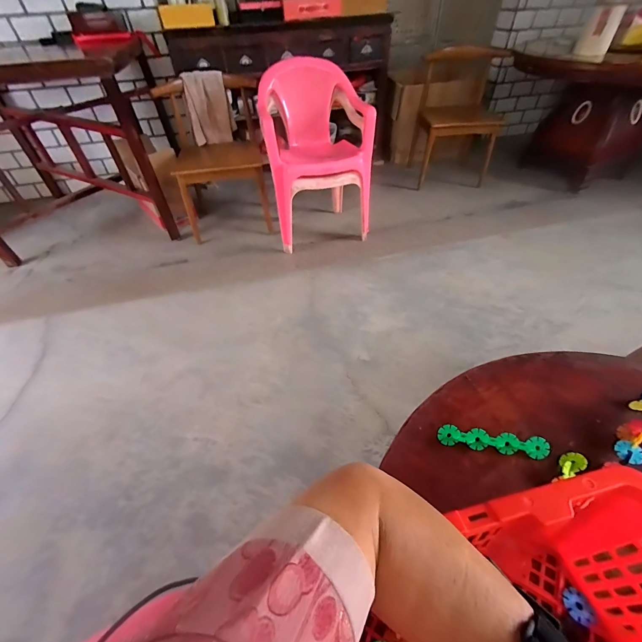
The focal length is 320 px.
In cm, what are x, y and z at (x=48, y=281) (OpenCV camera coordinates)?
(-135.8, -19.7, 157.8)

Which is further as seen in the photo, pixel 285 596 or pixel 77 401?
pixel 77 401

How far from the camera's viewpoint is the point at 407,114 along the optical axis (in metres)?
2.079

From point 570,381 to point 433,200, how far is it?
72.65 inches

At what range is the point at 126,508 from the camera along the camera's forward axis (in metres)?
0.897

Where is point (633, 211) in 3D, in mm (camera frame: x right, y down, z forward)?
(1721, -604, 1741)

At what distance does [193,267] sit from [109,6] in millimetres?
1390

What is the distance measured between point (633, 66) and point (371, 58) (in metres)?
1.268

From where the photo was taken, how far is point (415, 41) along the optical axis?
1998 mm

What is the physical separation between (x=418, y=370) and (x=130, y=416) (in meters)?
1.017

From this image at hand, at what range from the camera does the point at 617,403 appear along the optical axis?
20.17 inches

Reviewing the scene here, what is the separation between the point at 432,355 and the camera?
117.3 centimetres

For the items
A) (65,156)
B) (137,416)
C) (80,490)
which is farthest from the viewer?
(65,156)

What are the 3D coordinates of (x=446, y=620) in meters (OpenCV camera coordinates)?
(0.076, 0.182, 0.193)

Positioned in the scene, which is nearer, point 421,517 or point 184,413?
point 421,517

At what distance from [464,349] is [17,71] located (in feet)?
6.754

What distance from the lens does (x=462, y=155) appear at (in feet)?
7.135

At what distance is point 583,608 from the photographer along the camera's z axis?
1.135ft

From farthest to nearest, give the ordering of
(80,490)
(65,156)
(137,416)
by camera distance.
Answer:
(65,156) → (137,416) → (80,490)

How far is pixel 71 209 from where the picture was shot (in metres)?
1.935

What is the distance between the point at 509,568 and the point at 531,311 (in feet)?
3.969

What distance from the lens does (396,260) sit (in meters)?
1.620

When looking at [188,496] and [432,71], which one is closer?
[188,496]
